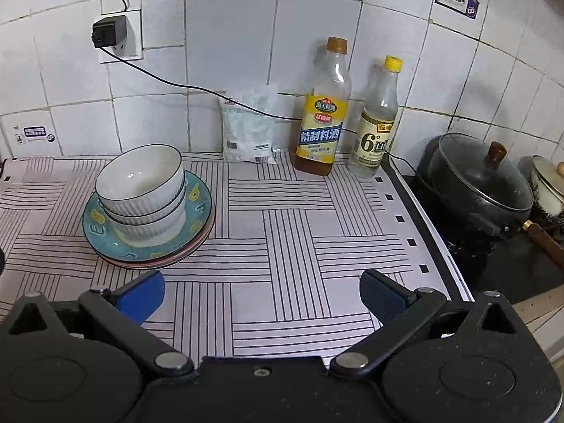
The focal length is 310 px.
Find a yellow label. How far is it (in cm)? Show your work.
Location: (323, 116)
Opposite edges: (301, 124), (339, 132)
Span in the image = √((339 − 301)² + (132 − 124)²) = 39 px
True span ≈ 7.0 cm
Distance = focal length × true span / span in the image = 310 × 7.0 / 39 = 55.6 cm
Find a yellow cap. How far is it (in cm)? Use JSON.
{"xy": [393, 64], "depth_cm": 45.6}
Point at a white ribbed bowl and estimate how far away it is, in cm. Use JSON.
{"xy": [141, 181], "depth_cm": 41.4}
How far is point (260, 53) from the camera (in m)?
0.502
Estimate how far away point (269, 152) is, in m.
0.587
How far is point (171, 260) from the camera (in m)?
0.375
